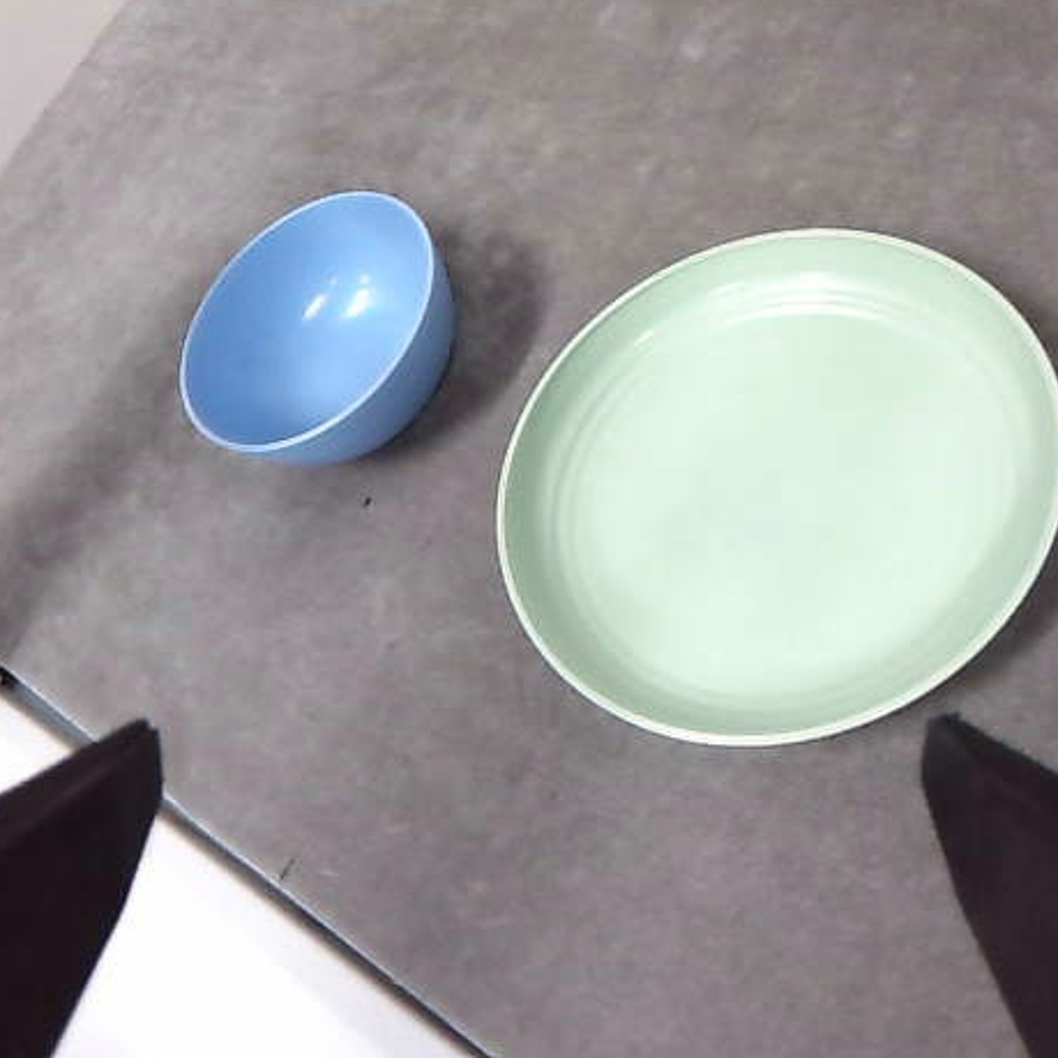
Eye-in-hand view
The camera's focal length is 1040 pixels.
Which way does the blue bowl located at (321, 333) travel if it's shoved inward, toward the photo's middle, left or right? right
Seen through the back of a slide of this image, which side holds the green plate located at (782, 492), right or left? left
